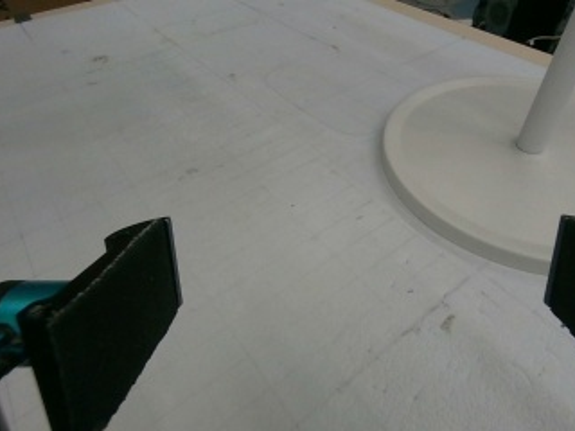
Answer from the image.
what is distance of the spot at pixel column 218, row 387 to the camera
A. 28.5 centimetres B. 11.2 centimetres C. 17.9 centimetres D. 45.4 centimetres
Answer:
C
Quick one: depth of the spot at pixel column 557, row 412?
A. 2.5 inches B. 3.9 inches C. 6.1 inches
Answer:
C
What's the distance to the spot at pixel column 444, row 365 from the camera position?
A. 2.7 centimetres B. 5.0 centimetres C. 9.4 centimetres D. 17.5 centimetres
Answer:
D
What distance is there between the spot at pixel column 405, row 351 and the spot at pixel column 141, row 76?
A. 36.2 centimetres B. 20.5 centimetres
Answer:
A
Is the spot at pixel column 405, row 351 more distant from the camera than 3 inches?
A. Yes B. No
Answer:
A
